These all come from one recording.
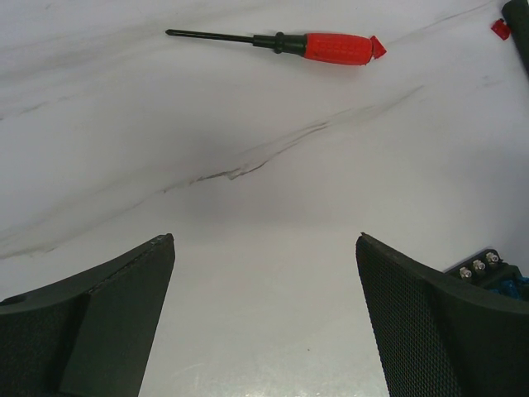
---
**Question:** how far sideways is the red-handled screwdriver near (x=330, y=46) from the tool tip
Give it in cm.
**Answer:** right by 5.9

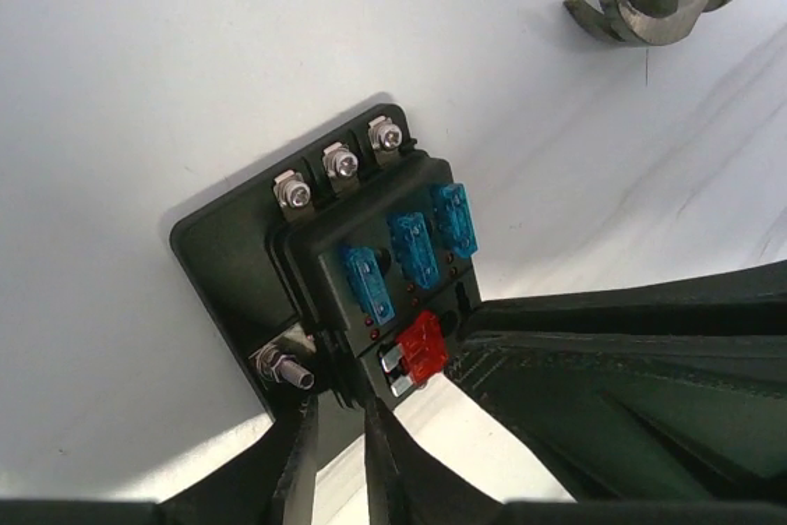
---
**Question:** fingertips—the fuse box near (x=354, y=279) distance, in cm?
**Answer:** 4.1

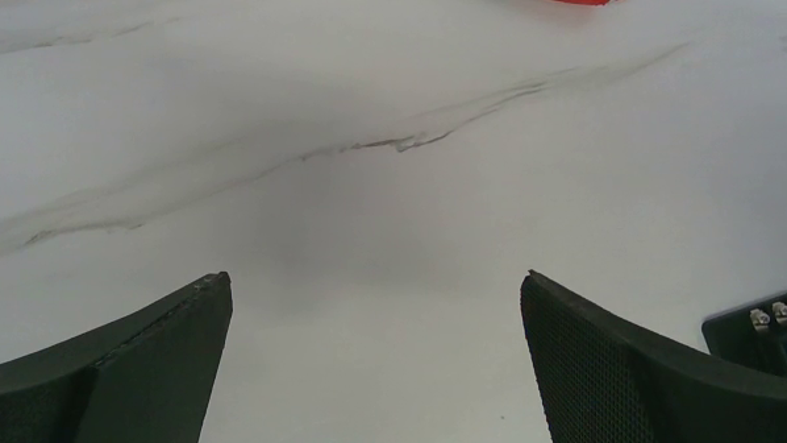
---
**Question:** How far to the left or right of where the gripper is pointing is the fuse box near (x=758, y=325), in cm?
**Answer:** right by 20.8

